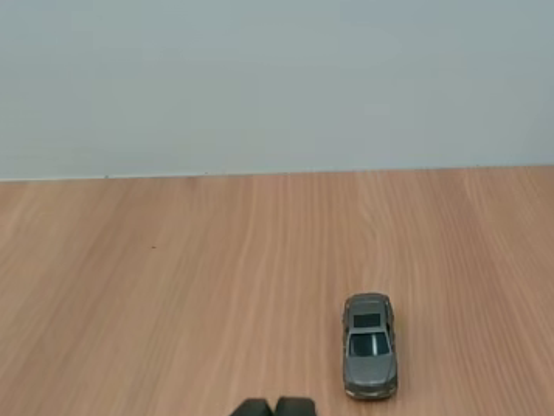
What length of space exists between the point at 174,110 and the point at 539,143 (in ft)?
0.932

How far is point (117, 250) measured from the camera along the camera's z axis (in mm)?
411

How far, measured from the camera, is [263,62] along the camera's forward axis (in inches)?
17.68

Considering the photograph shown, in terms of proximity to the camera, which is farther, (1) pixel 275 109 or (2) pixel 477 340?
(1) pixel 275 109

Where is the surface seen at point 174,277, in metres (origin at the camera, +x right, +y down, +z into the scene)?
(-0.063, 0.043, 0.380)

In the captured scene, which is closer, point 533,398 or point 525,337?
point 533,398

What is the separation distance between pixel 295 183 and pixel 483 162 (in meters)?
0.152

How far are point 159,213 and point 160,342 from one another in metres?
0.141

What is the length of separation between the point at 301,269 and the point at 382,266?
0.050m

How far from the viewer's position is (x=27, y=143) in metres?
0.498

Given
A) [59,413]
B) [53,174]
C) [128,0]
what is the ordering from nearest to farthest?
[59,413] < [128,0] < [53,174]

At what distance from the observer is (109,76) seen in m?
0.465

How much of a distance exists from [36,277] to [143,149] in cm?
14.1

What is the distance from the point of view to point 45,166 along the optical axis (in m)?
0.507

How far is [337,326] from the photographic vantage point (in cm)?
32.5

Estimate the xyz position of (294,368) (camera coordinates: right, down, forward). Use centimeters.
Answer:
(0.9, 8.2, 30.1)

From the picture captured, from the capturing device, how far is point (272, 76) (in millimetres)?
454

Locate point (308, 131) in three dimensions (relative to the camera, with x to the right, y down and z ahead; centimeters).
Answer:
(2.5, -5.9, 47.2)

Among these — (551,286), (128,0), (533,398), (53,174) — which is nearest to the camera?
(533,398)

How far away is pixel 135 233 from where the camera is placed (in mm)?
429

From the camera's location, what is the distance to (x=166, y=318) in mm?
345

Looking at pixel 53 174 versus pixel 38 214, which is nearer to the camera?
pixel 38 214

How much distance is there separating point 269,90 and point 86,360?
0.236 meters
